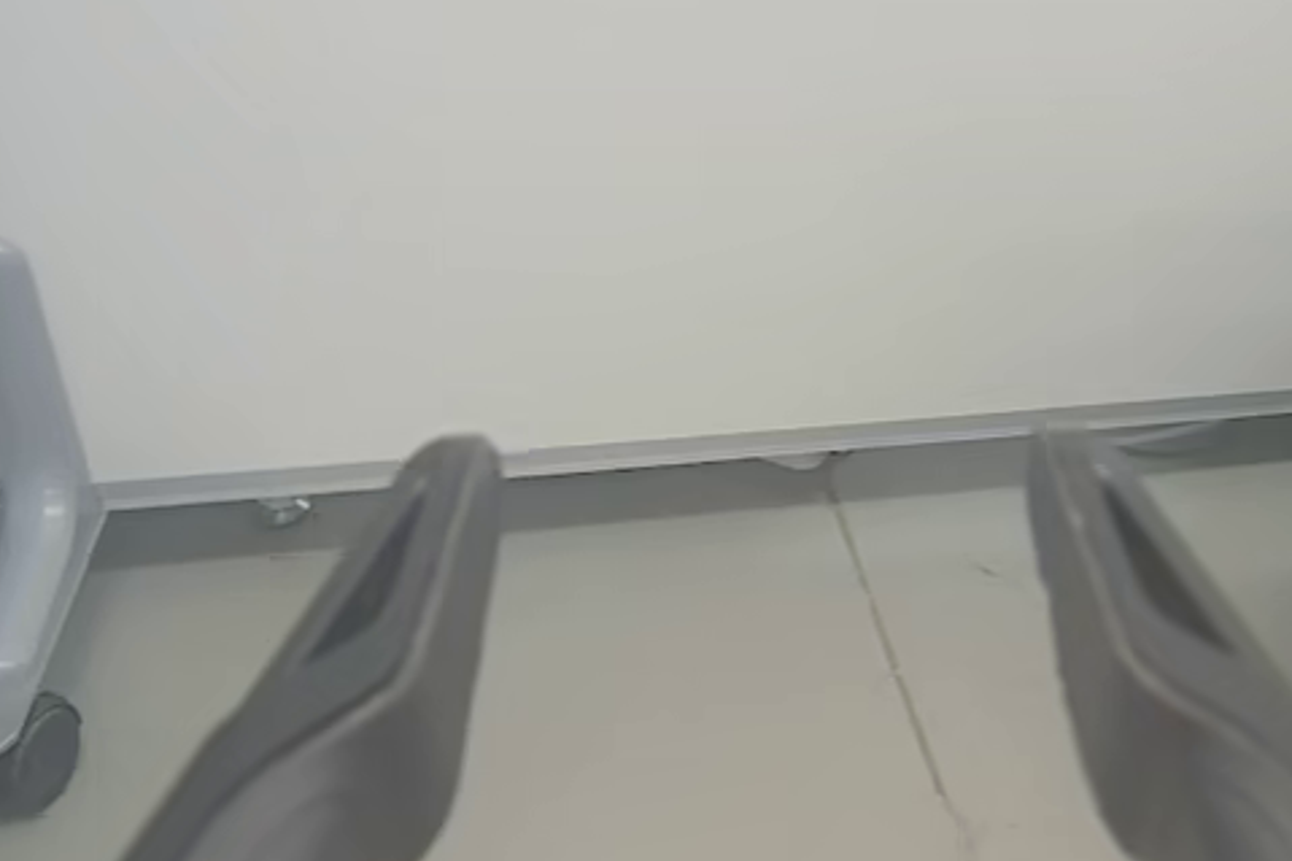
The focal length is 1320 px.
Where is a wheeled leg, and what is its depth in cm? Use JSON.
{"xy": [1, 727], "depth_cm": 62.0}
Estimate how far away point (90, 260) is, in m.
0.687
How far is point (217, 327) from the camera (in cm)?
72.4
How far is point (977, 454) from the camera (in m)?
0.961
